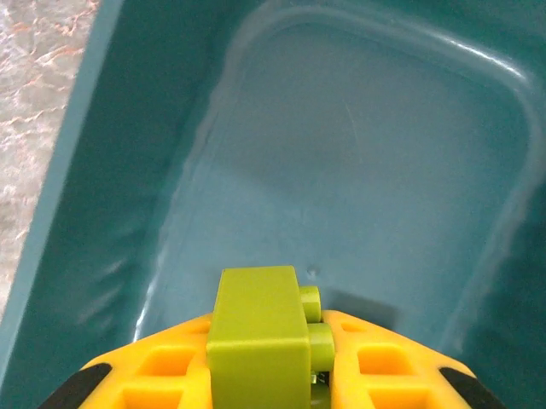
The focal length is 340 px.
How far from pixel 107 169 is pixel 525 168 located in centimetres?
15.4

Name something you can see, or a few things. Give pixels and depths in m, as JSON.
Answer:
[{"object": "lime green lego", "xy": [258, 328], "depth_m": 0.064}]

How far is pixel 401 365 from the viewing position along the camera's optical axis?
64mm

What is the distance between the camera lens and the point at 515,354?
4.69 inches

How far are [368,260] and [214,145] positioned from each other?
0.081m

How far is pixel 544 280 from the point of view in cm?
11.9

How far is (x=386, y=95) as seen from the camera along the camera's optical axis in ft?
0.442

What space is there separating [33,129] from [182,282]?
0.319 feet

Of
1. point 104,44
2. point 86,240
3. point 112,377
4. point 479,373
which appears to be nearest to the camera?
point 112,377

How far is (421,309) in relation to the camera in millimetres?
143

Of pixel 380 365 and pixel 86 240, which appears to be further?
pixel 86 240

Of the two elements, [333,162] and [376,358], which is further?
[333,162]

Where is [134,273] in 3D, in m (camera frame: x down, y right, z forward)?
(0.029, -0.057, 0.142)

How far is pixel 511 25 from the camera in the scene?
112 millimetres

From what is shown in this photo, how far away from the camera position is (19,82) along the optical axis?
0.149 metres

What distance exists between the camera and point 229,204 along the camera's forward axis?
145 millimetres

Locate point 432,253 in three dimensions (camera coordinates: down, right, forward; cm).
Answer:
(2.0, 6.9, 14.0)

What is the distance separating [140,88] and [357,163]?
87mm
